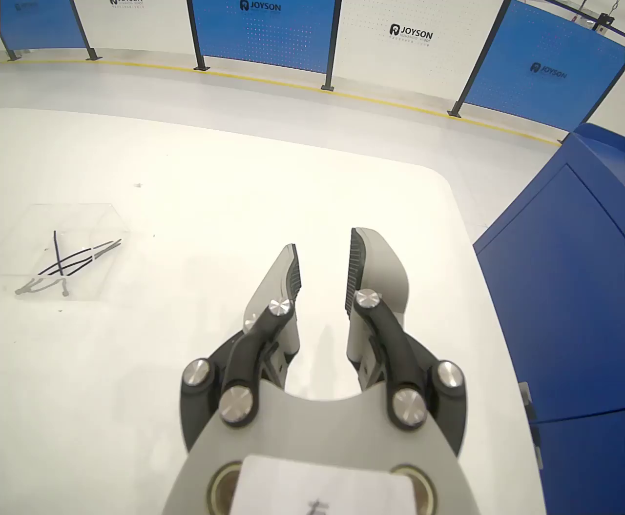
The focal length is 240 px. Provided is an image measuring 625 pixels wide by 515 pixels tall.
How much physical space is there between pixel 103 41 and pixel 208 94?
5.685 feet

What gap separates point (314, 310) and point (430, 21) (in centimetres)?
289.6

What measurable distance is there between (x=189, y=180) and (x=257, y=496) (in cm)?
36.1

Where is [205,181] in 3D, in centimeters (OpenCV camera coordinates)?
(-16.4, -9.6, 32.7)

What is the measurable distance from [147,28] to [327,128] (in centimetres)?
237.3

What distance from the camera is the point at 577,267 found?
24.2 cm

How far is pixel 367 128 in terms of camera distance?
2.040 meters

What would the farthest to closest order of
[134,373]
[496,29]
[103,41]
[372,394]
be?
[103,41], [496,29], [134,373], [372,394]

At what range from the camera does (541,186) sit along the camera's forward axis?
1.028ft

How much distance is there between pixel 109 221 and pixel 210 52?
124.07 inches

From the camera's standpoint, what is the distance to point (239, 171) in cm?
35.0

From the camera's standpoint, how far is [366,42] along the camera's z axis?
2170mm

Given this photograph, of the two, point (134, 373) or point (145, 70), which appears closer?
point (134, 373)

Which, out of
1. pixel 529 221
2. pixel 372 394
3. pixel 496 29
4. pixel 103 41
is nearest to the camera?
pixel 372 394

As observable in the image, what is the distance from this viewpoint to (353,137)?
1906 millimetres

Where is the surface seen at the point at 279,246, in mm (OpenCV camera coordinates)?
(-48, -2, 272)

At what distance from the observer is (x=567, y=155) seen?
28.1 centimetres

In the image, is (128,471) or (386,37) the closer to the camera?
(128,471)

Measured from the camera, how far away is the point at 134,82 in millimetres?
2107

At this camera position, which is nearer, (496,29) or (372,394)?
(372,394)

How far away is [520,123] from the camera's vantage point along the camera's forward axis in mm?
2489

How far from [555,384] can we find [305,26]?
2986 mm

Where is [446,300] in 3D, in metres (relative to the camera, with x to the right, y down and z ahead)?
(0.138, 0.057, 0.257)
